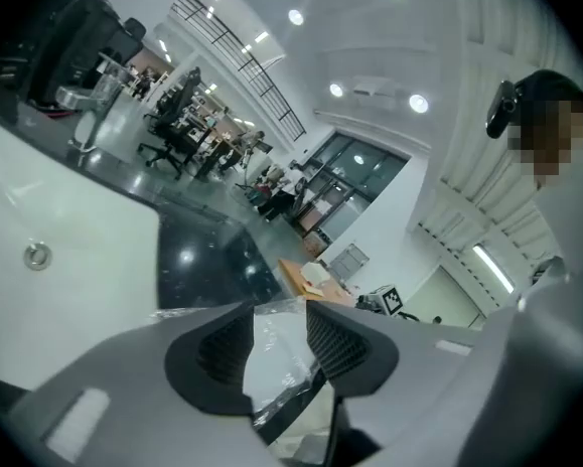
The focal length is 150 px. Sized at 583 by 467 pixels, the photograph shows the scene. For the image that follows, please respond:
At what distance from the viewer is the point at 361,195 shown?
182.27 inches

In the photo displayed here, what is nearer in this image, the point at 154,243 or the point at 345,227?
the point at 154,243

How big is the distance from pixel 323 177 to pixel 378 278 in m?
3.948

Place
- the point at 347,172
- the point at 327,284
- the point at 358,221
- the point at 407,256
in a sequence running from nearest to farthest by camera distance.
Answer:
1. the point at 327,284
2. the point at 407,256
3. the point at 358,221
4. the point at 347,172

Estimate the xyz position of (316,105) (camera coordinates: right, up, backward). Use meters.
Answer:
(1.216, 5.760, -5.566)

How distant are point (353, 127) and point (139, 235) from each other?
6.906m

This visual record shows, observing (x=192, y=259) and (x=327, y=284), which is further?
(x=327, y=284)

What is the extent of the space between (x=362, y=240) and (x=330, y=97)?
572.5cm

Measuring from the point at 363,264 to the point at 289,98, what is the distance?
21.608ft

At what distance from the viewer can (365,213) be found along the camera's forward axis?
404.7 centimetres

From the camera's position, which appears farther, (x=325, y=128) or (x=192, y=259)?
(x=325, y=128)

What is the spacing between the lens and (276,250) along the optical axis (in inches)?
100.45

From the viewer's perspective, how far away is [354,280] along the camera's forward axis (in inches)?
143.93

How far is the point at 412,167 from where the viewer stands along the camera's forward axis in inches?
143.90

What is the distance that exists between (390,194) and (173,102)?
4.886 metres

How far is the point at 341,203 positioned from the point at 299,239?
183.8cm

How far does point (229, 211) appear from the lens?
209.8cm

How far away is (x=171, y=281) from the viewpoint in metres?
0.175

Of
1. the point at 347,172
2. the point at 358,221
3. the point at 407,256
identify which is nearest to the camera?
the point at 407,256

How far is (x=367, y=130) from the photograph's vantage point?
464.5cm

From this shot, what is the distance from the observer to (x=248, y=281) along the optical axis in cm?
31.4

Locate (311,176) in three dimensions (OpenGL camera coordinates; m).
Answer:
(0.813, 2.251, -5.776)

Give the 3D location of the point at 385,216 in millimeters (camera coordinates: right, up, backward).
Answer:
(2519, 431, -3755)
